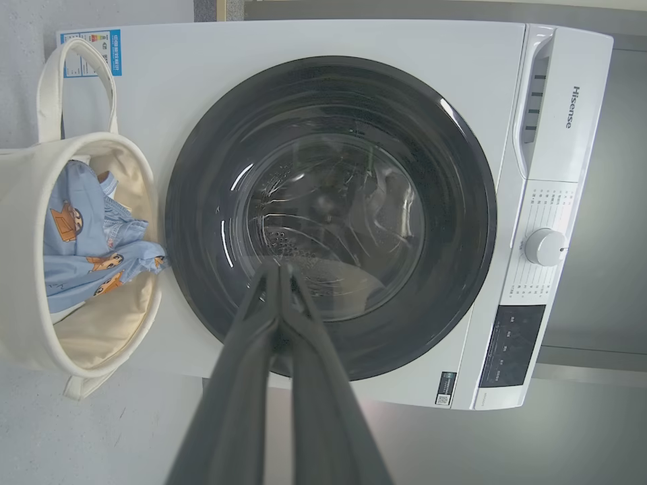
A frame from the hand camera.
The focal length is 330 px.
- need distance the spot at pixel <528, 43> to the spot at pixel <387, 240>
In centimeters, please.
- Approximately 32.6 cm.
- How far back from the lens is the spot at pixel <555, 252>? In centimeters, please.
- 50.9 cm.
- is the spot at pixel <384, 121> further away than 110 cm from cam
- No.
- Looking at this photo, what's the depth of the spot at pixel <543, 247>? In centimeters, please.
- It's about 50.8 cm away.
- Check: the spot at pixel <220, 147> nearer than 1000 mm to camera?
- Yes.
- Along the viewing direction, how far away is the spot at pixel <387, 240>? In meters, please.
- That's 0.539 m.
